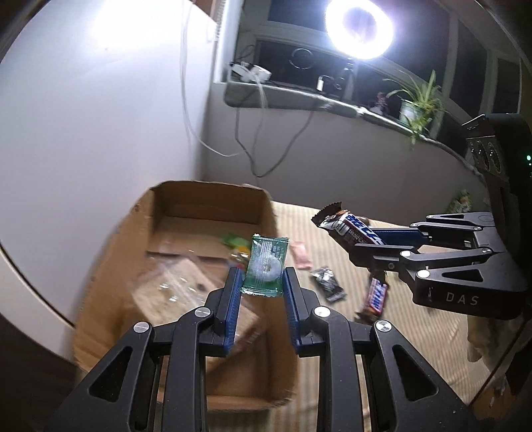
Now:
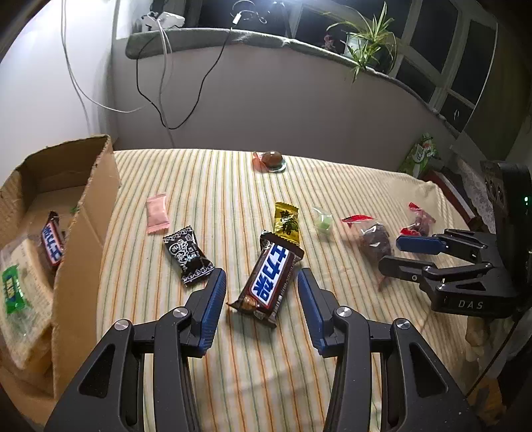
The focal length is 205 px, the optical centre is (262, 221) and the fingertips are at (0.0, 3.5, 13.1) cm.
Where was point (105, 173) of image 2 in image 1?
[271, 221]
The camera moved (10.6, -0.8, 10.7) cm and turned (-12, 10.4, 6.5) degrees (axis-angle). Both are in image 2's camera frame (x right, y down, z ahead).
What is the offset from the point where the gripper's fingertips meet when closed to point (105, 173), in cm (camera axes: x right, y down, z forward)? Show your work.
Same point in image 1: (271, 221)
Lens distortion: too large to triangulate
Estimated depth ~ 14.6 cm
Right of the camera ~ -14.6 cm
Down from the camera ~ -4.4 cm
Offset = (right, down, depth) - fingertips = (-14.6, -4.4, 14.6) - (0.0, 3.5, 13.1) = (-14.6, -7.9, 1.5) cm
Between the fingers? no
